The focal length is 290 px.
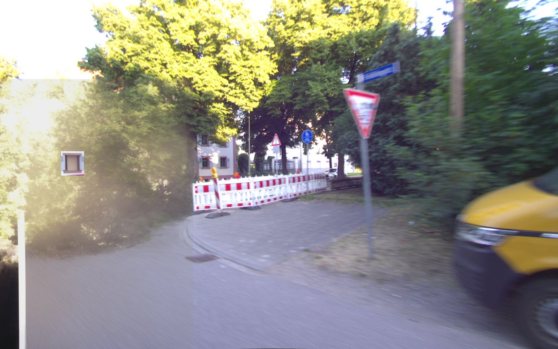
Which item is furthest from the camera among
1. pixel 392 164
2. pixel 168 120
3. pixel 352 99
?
pixel 168 120

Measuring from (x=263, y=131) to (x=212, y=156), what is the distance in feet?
38.0

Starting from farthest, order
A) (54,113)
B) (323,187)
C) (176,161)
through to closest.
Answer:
(176,161)
(54,113)
(323,187)

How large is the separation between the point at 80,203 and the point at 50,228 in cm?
738

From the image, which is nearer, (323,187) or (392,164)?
(392,164)

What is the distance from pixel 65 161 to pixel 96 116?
9959 millimetres

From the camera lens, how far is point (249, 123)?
32.1 meters

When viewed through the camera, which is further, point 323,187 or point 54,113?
point 54,113

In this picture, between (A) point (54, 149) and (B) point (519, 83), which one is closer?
(B) point (519, 83)

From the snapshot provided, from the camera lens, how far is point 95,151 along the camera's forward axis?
29.1 meters

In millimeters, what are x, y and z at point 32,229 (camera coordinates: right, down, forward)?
(-7009, 1572, 8389)

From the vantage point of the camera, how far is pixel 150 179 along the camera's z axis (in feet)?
109

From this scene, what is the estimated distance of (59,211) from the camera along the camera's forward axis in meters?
12.0

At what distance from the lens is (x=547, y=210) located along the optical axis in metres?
2.30

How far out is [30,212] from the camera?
1182cm

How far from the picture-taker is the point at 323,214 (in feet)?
29.3

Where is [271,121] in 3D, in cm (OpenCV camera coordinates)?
(-34, -534, 3039)

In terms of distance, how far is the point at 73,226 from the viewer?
8.70 meters

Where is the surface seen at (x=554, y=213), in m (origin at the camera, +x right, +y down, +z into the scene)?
(2.18, 0.30, 2.26)

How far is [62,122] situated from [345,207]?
28.6 meters

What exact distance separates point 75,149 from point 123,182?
635 inches

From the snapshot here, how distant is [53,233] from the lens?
7764 mm

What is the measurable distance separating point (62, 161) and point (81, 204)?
16486 millimetres
